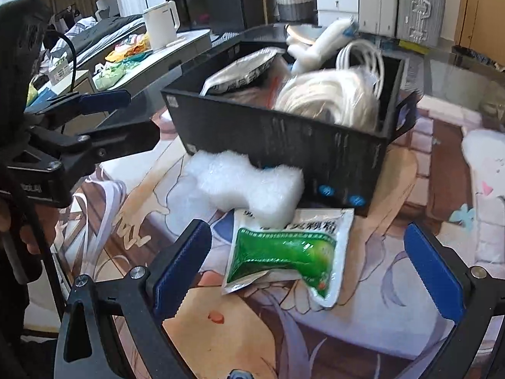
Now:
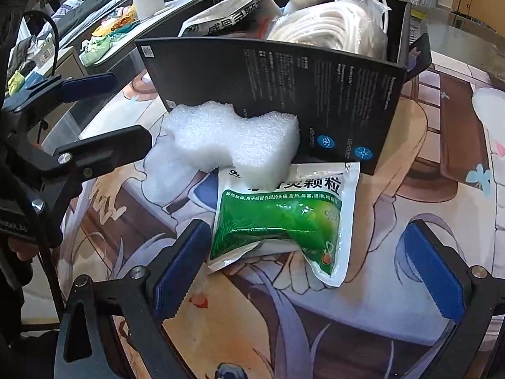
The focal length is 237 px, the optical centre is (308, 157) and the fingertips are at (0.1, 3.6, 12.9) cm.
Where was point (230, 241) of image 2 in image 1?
[243, 269]
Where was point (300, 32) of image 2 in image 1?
[306, 96]
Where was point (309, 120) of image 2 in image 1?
[313, 172]
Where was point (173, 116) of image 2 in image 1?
[195, 161]
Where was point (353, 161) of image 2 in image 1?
[348, 208]
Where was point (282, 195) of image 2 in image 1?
[288, 234]
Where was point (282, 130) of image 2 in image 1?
[289, 182]
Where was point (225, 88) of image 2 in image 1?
[241, 141]
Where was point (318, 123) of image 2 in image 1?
[320, 175]
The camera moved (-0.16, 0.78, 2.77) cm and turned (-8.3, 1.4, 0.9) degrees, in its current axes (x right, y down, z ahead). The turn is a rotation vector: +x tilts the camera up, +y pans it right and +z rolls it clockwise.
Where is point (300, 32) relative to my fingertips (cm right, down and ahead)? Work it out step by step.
Match in image 1: (306, 96)
Lens distortion: too large to triangulate
Depth by eye ≈ 12.0 cm
Right of the camera ≈ -0.4 cm
Down from the camera ≈ -7.1 cm
Offset = (right, down, depth) − fingertips = (-0.4, -7.1, 12.0) − (0.1, 3.6, 12.9) = (-0.5, -10.7, -0.9) cm
Between the fingers? no
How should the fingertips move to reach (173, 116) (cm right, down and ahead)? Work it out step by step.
Match in image 1: (195, 161)
Lens distortion: too large to triangulate
Depth by eye ≈ 13.9 cm
Right of the camera ≈ -9.1 cm
Down from the camera ≈ -2.8 cm
Offset = (right, down, depth) − fingertips = (-9.1, -2.8, 13.9) − (0.1, 3.6, 12.9) = (-9.2, -6.4, 1.0) cm
Between the fingers? no
